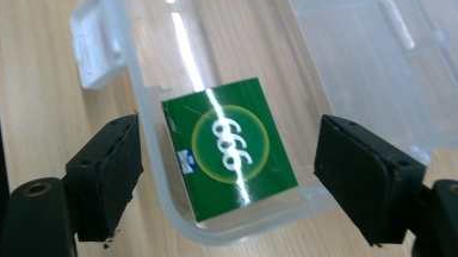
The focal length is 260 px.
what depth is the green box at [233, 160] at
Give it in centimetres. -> 17.8 centimetres
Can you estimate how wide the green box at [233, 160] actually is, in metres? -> 0.073 metres
